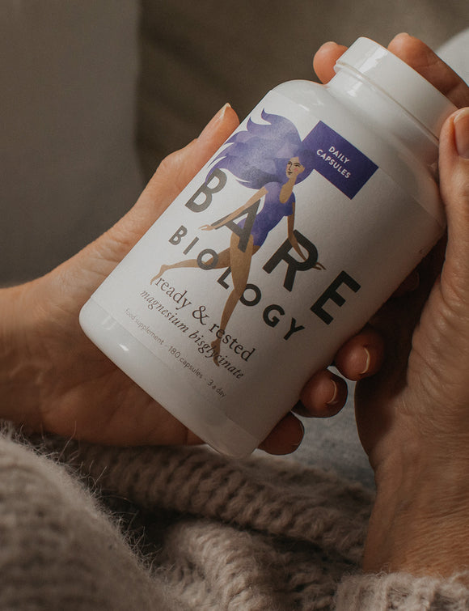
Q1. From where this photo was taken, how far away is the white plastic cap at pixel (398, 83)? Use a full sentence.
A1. Along the camera's viewing axis, the white plastic cap at pixel (398, 83) is 32.1 centimeters out.

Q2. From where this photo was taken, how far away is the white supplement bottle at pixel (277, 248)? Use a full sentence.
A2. Along the camera's viewing axis, the white supplement bottle at pixel (277, 248) is 32.4 centimeters out.

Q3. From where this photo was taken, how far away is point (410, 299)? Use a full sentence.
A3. Along the camera's viewing axis, point (410, 299) is 40.2 centimeters out.

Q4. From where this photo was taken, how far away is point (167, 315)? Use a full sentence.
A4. Along the camera's viewing axis, point (167, 315) is 32.9 centimeters out.

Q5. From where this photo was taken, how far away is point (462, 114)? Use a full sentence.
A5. Along the camera's viewing axis, point (462, 114) is 32.4 centimeters out.

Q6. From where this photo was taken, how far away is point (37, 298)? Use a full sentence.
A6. Along the camera's viewing axis, point (37, 298) is 43.5 centimeters out.

